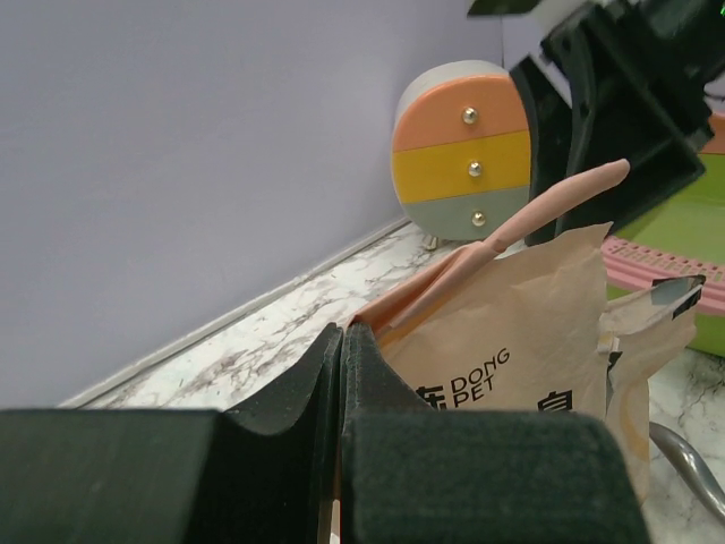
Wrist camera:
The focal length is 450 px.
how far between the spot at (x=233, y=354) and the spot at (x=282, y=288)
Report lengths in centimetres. 15.4
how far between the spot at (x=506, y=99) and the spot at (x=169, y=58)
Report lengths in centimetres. 42.4
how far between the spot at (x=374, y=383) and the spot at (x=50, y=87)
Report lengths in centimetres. 56.3
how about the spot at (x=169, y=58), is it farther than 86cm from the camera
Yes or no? no
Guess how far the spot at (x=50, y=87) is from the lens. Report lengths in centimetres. 47.5
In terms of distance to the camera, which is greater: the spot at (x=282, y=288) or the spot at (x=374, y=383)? spot at (x=282, y=288)
